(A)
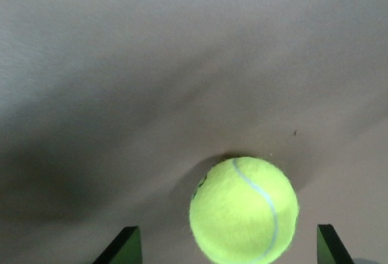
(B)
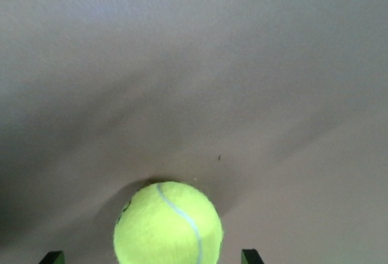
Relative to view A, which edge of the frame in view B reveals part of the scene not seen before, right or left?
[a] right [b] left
a
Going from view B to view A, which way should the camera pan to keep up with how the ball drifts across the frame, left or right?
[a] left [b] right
b
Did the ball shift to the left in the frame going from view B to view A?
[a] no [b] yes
a
